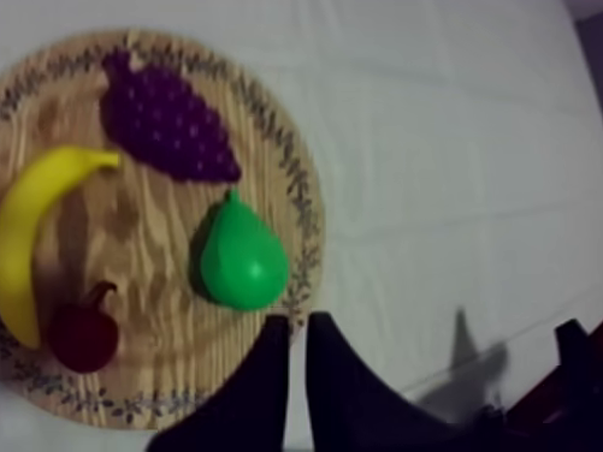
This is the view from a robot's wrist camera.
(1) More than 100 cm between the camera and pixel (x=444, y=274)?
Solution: No
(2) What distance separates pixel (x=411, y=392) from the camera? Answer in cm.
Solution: It's 47.8 cm away.
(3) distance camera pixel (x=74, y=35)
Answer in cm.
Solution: Pixel (x=74, y=35) sits about 32.0 cm away.
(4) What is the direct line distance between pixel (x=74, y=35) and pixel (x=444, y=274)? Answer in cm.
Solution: I get 45.6 cm.
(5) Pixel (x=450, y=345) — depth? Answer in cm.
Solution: Approximately 51.9 cm.
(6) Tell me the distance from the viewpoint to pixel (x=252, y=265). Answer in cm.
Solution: Looks like 32.9 cm.
